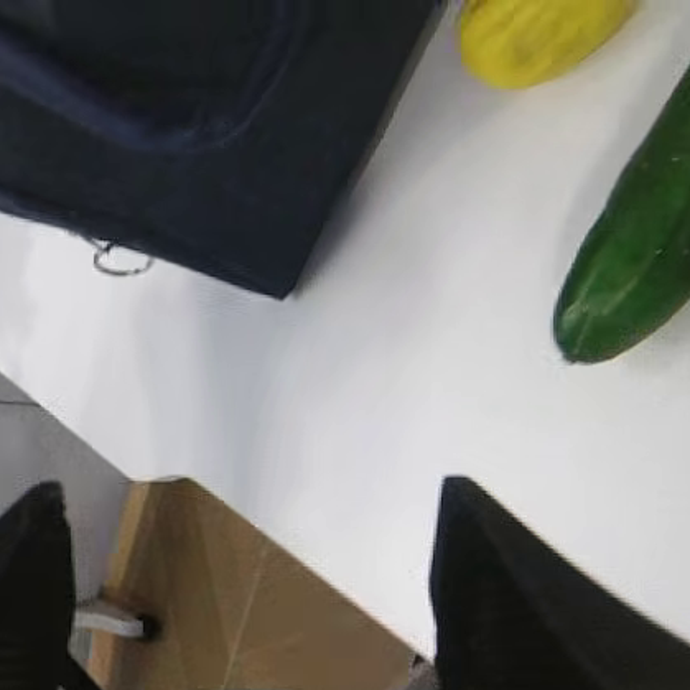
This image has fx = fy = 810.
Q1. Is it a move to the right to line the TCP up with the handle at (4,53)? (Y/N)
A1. N

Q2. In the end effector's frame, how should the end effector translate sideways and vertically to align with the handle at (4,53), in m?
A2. It's 0.07 m to the left and 0.06 m up.

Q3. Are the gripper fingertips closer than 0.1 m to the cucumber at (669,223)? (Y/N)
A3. N

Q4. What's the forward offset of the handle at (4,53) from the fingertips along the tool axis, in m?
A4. 0.17 m from the fingertips.

